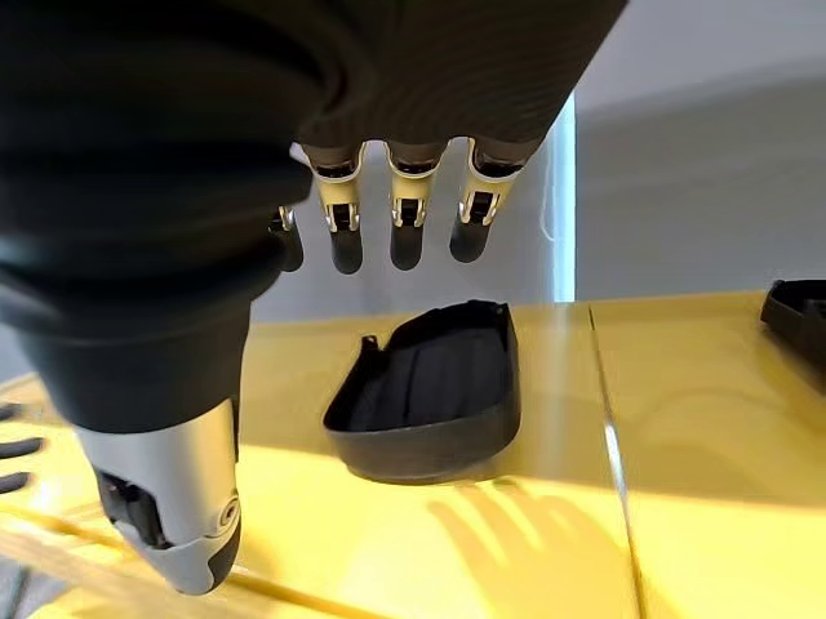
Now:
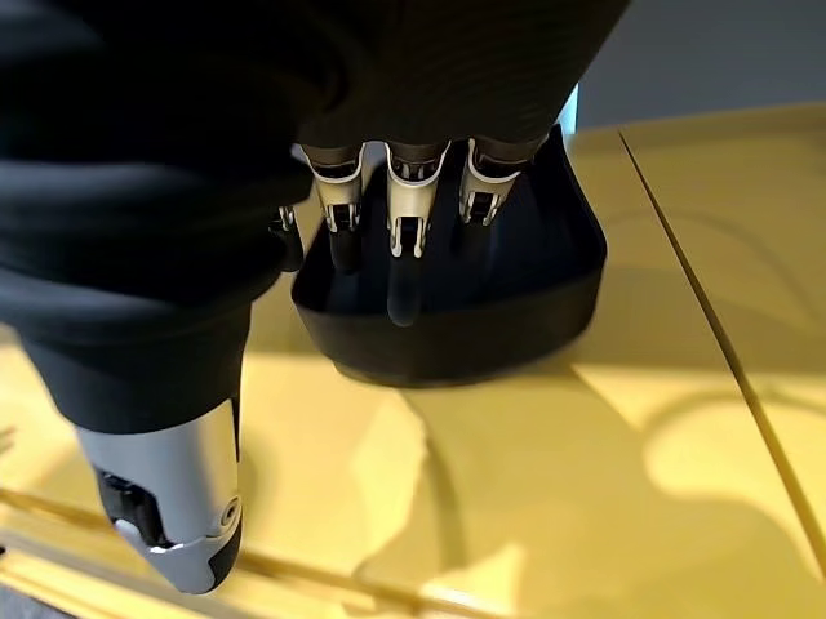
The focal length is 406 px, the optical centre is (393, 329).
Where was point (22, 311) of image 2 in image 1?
on the gripper
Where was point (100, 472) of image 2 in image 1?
on the gripper
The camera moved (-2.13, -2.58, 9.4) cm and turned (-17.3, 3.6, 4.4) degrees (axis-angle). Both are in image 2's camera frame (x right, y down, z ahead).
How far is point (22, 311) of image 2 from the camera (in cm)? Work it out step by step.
Same point in image 1: it moves with the camera, so can't triangulate
Depth by eye ~ 4.9 cm
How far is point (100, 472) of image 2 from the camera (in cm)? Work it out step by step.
Same point in image 1: it moves with the camera, so can't triangulate
Depth by eye ~ 6.9 cm
